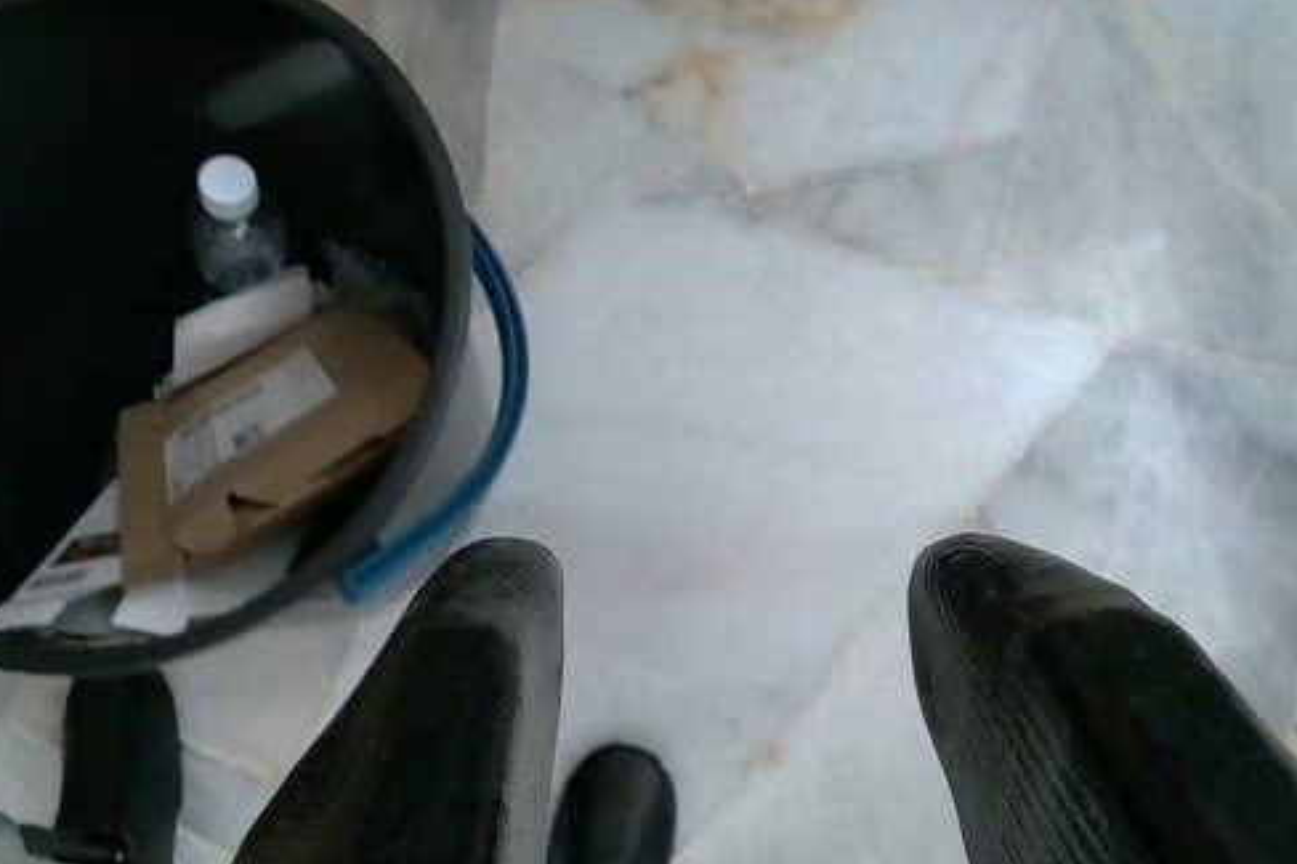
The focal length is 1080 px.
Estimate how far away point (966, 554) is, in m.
0.092
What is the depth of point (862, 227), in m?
0.662
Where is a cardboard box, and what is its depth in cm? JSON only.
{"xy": [237, 453], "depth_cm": 47.9}
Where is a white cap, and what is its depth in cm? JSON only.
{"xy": [224, 174], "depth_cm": 51.3}
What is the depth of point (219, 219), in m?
0.528
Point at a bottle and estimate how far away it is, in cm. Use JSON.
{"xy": [237, 237], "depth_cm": 53.6}
